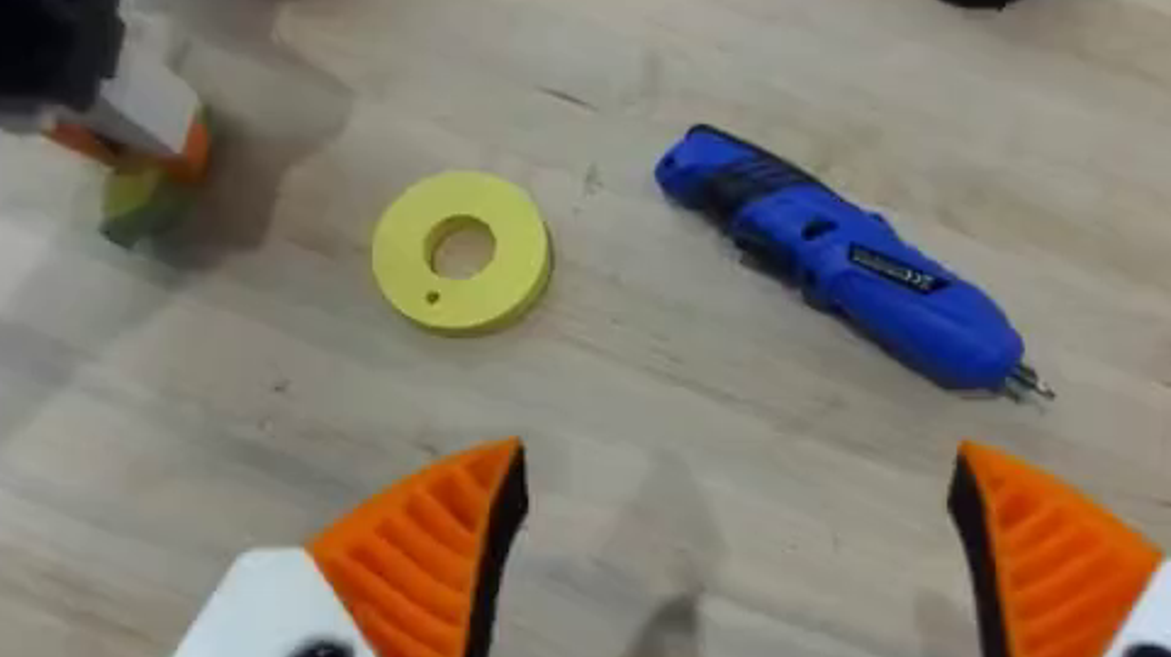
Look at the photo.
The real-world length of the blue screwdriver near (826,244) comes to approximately 21.3 cm.
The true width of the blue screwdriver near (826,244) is 4.9 cm.
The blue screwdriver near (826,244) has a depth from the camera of 42.7 cm.
